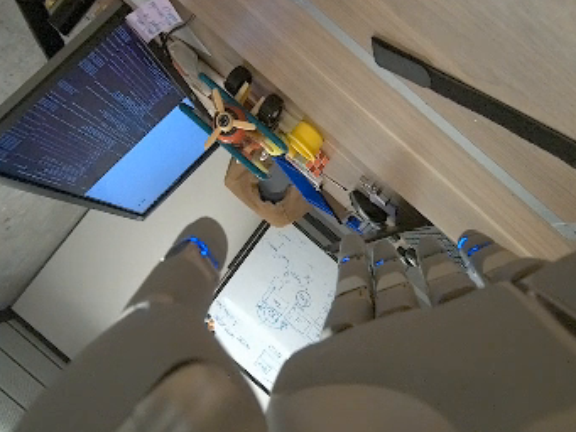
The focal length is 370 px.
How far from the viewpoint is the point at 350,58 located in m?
0.360

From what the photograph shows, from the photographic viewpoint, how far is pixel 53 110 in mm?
683

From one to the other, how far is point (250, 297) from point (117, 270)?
2.781 ft

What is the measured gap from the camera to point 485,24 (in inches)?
8.33

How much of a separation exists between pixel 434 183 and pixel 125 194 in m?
0.855

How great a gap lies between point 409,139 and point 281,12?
0.184 metres

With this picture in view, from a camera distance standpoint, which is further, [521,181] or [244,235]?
[244,235]

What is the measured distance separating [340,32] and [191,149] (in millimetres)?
859

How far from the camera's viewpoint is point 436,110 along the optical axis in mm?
322

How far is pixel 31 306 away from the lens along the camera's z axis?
229.9 centimetres

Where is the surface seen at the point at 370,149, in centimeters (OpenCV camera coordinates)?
(11.8, -8.6, 52.0)

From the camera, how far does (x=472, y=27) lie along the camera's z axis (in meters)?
0.221

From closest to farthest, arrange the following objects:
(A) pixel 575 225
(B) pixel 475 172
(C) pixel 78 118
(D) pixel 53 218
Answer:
(A) pixel 575 225, (B) pixel 475 172, (C) pixel 78 118, (D) pixel 53 218

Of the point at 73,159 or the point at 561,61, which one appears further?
the point at 73,159

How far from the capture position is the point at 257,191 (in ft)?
6.420

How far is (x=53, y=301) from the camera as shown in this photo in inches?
90.43

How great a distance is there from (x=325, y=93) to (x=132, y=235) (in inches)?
81.68

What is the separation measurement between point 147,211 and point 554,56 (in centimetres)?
116.9

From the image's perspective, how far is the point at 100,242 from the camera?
2306mm

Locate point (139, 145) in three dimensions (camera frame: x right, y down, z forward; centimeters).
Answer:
(-35.4, -15.5, 93.4)

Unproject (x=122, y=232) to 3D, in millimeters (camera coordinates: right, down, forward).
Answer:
(-974, 90, 2307)

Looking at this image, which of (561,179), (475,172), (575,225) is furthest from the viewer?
(475,172)

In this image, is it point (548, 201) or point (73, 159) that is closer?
point (548, 201)
